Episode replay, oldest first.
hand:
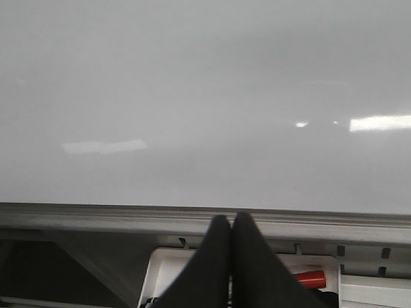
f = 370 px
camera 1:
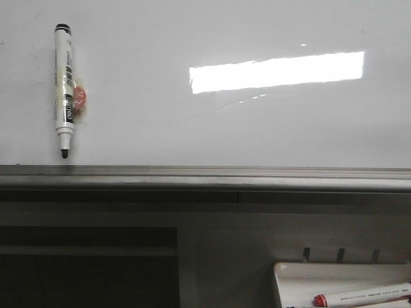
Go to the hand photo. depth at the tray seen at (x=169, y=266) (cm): 40
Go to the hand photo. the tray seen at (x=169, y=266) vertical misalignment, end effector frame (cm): 20 down
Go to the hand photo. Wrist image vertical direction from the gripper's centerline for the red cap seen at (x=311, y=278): down
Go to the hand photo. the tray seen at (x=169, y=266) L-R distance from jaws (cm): 7 to the left
